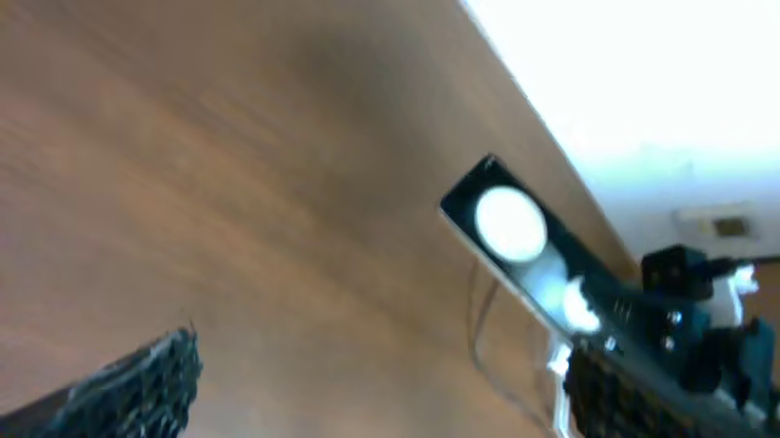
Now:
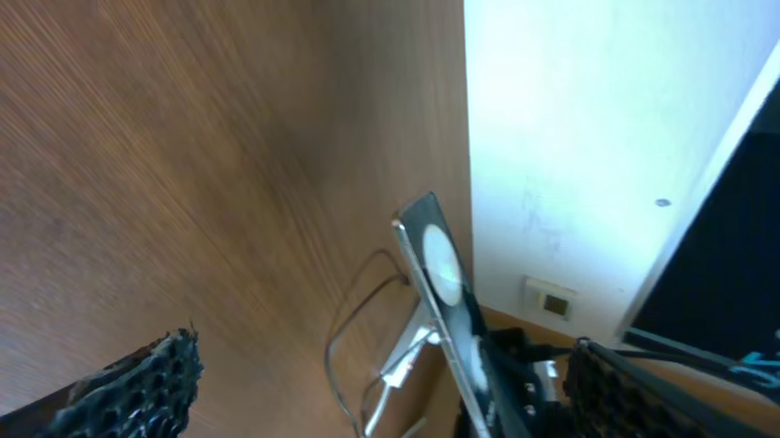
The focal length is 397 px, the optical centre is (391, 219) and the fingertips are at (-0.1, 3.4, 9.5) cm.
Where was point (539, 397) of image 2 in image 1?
[689, 325]
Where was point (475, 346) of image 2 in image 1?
[575, 289]
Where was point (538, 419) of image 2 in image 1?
[679, 352]
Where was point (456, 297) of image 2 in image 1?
[536, 250]
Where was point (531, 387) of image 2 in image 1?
[678, 316]
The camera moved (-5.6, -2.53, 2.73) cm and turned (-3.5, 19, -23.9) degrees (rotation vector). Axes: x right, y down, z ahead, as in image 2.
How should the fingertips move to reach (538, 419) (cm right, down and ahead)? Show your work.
Match in image 1: (679, 352)
Lens distortion: small
With the camera's turn undone = (679, 352) rotated by (3.5, -19, 23.9) degrees = (453, 374)
Shift in x = 453 − 538 = -85 px
Pixels from centre = 453 − 391 = 62 px
Depth = (focal length × move right − pixels from centre × move ahead) ÷ shift = (397 × (-5.6) − 62 × 2.73) ÷ (-85) = (-2223.2 − 169.26) ÷ (-85) = -2392.46 ÷ (-85) = 28.1 cm
Right of the camera ≈ 10.5 cm
Down from the camera ≈ 14.3 cm
Offset = (right, down, depth) − fingertips = (10.5, 14.3, 28.1) − (-0.1, 3.4, 9.5) = (10.6, 10.9, 18.6) cm
If I closed now, would that point be between the fingertips? no
